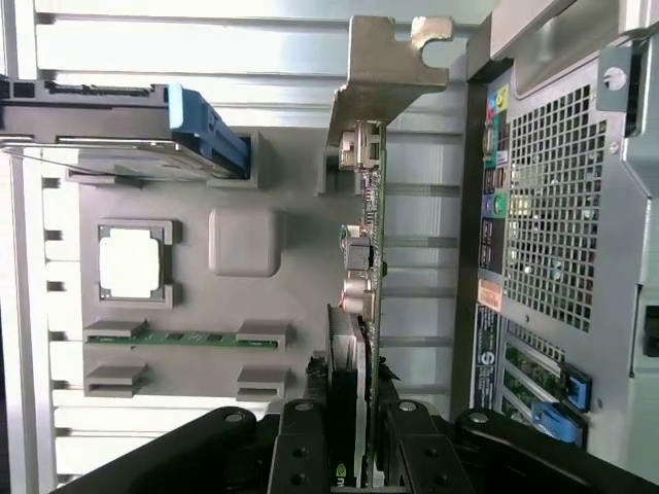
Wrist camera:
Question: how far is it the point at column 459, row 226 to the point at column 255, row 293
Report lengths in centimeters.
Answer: I get 15.9 centimeters.

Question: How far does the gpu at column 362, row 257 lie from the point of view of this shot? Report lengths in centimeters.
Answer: The gpu at column 362, row 257 sits about 13.5 centimeters away.

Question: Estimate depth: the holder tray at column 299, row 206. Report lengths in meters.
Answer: It's roughly 0.303 meters from the lens.

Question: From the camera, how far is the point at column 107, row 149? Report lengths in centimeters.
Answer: Approximately 16.1 centimeters.

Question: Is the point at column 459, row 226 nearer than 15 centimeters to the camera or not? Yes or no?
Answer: no

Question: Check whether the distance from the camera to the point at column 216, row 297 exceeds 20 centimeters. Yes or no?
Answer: yes

